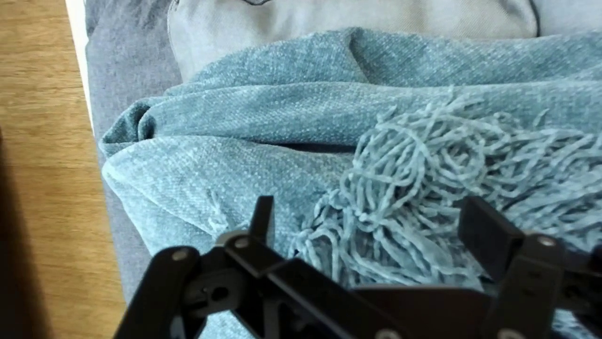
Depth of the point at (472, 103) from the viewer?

Approx. 19.7 cm.

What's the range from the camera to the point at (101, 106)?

Approx. 59.3 cm.

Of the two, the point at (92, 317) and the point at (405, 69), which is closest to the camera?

The point at (405, 69).

